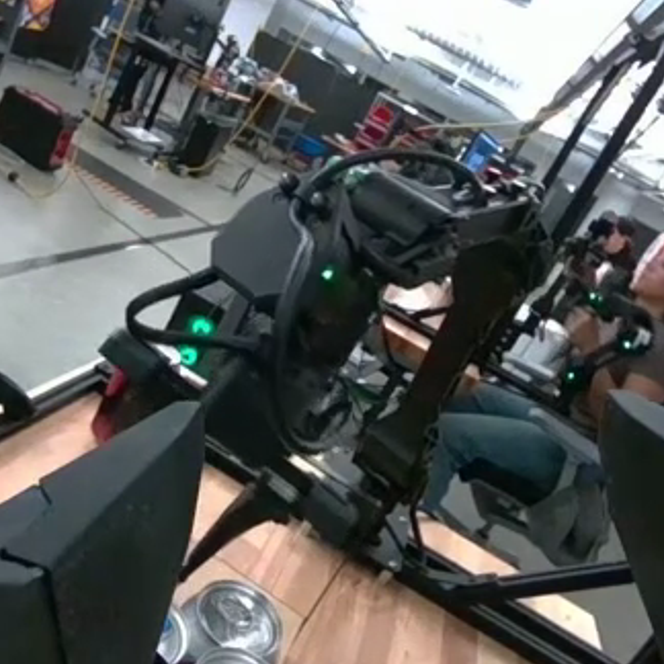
Sideways distance, fingertips to the silver can located at (230, 615)? In centimeters, please.
left by 6.4cm
Sideways distance, fingertips to the silver-topped can located at (177, 650)? In centimeters, please.
left by 8.3cm
depth from camera for the silver can located at (230, 615)
In centimeters, please.
approximately 37.8cm
How far ahead along the tool axis is the silver-topped can located at (177, 650) from the TCP? In centimeters, please.
approximately 15.3cm
